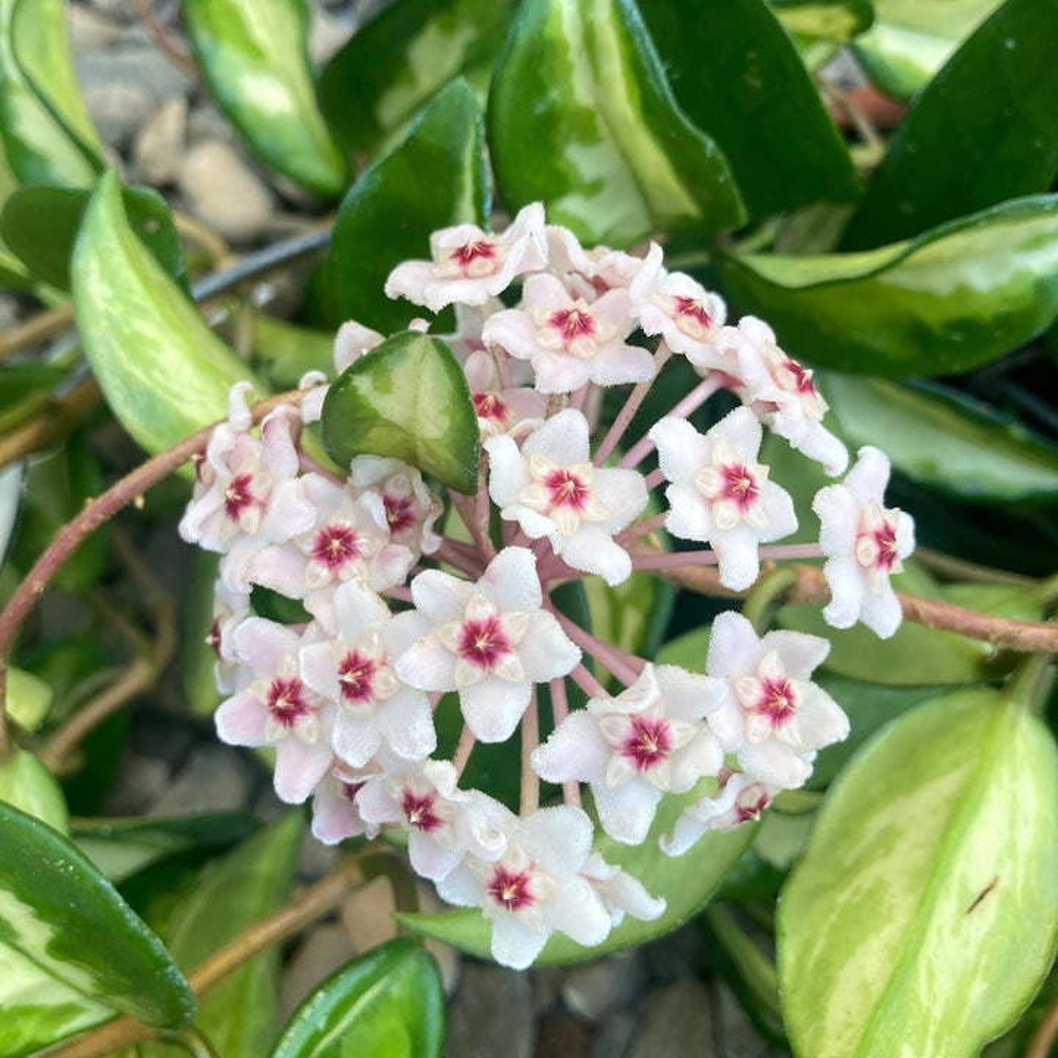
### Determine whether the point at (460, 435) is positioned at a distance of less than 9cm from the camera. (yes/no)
no

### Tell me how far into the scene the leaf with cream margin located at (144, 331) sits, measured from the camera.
20.5cm

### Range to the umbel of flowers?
16.8cm

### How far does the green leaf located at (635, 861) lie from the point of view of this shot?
19.8cm

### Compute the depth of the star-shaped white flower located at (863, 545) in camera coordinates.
17.8cm

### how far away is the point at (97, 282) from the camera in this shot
20.2cm

